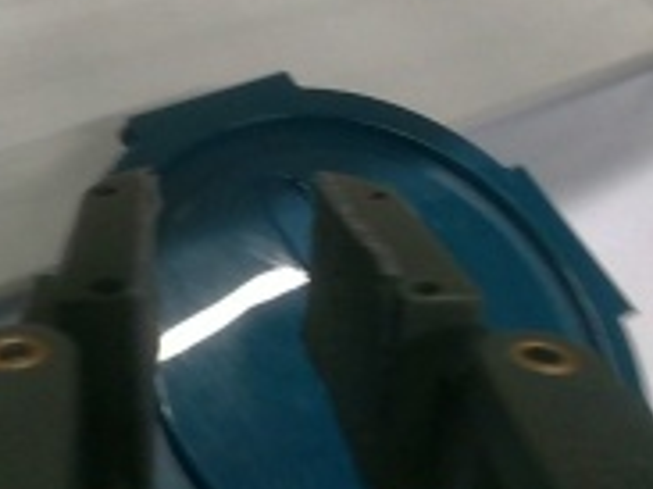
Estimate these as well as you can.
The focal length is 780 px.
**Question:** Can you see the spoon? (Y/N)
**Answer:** N

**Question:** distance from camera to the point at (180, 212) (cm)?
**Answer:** Somewhere near 18.0 cm.

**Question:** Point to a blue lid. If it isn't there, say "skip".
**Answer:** (544, 248)

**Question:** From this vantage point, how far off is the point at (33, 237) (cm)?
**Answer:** 22.1 cm, roughly.

